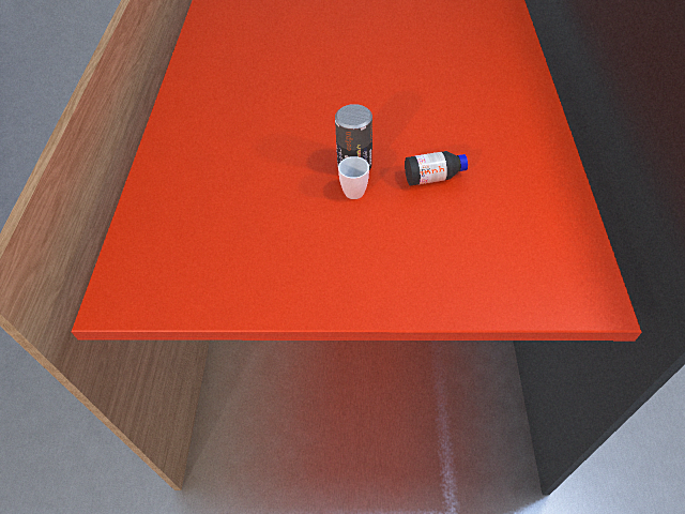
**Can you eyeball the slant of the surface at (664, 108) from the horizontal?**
90°

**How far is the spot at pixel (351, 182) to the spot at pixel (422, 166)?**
13.3 centimeters

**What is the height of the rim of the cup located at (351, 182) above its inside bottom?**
5.9 centimeters

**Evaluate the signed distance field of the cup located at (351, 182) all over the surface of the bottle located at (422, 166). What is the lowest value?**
7.5 centimeters

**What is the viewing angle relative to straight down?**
37°

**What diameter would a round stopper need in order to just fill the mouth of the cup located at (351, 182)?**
5.0 centimeters

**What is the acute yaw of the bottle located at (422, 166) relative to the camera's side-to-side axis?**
11°

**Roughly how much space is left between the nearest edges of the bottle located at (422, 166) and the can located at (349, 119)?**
6.2 centimeters

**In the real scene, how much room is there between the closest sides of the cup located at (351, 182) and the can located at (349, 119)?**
1.0 centimeters

